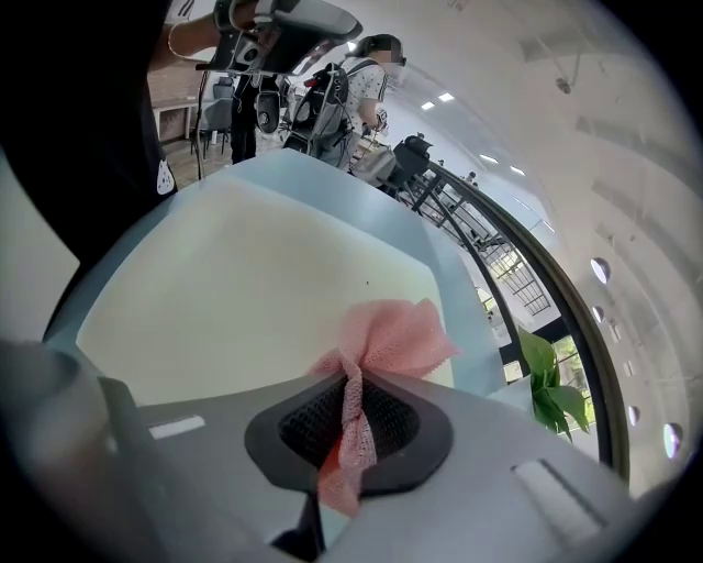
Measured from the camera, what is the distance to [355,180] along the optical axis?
57.1cm

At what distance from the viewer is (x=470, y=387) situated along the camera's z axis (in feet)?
0.747

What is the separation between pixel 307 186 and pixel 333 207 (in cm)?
10.2

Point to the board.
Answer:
(242,285)

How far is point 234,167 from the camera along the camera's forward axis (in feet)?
0.983

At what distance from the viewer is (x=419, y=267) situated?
0.794 feet

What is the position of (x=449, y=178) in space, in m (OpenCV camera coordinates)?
(0.700, -0.778, 0.976)

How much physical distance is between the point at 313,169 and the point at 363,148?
1.590 meters

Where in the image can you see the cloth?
(385,341)

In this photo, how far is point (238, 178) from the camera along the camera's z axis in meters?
0.280

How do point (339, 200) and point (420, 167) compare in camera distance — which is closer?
point (339, 200)

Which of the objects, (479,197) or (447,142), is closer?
(479,197)

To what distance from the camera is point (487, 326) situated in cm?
38.9

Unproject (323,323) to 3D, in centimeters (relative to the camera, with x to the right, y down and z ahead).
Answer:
(-2.4, 3.1, 13.0)

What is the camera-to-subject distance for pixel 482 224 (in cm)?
298.6

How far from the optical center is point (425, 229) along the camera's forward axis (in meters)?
0.600

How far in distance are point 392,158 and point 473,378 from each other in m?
1.738

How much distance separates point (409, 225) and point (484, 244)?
4.060 metres

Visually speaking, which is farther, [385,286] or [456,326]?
[456,326]
